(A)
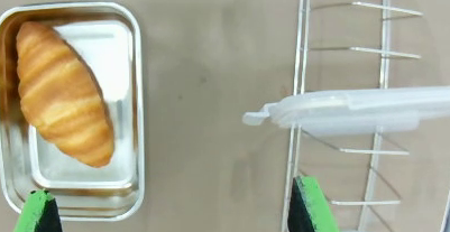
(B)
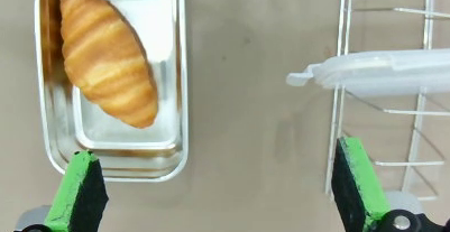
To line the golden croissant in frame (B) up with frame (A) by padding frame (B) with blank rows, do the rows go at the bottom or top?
top
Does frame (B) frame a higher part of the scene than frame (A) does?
no
